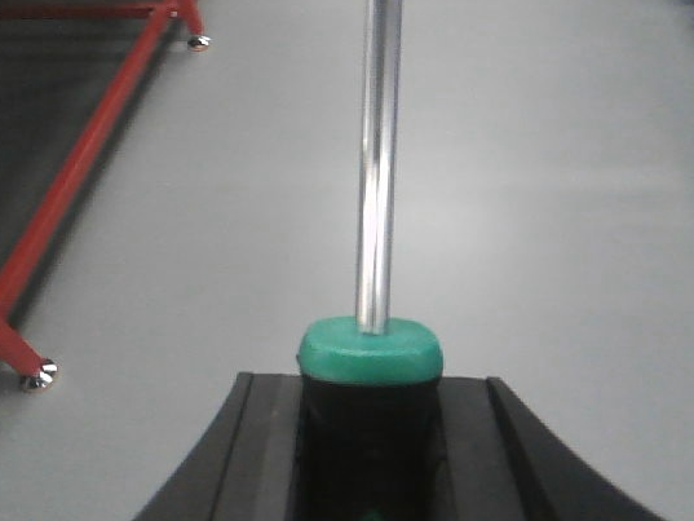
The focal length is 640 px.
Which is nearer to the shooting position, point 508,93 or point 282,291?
point 282,291

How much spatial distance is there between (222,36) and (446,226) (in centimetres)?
118.3

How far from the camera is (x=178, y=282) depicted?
1.556 metres

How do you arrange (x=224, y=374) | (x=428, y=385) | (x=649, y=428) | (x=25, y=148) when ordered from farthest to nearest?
1. (x=25, y=148)
2. (x=224, y=374)
3. (x=649, y=428)
4. (x=428, y=385)

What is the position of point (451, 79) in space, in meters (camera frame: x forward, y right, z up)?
(1.989, 0.329, 0.570)

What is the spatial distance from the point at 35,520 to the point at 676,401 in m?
1.249

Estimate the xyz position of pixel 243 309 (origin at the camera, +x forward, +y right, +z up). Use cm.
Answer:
(148.9, -23.9, -11.4)

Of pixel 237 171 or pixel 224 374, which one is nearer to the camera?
pixel 224 374

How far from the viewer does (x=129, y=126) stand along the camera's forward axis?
196.6cm

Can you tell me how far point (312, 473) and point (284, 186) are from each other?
165.6 cm

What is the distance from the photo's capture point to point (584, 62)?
198.8cm

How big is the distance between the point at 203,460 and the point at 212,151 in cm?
183.1

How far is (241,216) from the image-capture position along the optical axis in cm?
168.2

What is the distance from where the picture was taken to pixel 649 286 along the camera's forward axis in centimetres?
143.2

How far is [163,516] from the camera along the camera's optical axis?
8.6 centimetres

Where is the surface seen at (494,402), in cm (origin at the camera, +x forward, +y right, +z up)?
(11.1, 2.6, -2.5)

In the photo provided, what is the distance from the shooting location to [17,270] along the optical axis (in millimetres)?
1375

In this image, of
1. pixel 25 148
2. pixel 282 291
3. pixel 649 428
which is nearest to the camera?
pixel 649 428

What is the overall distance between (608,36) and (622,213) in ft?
2.674

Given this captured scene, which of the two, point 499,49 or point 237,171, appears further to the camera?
point 499,49

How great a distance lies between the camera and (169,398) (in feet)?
4.459

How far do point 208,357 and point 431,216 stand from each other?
2.123ft

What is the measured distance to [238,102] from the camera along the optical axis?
6.557ft
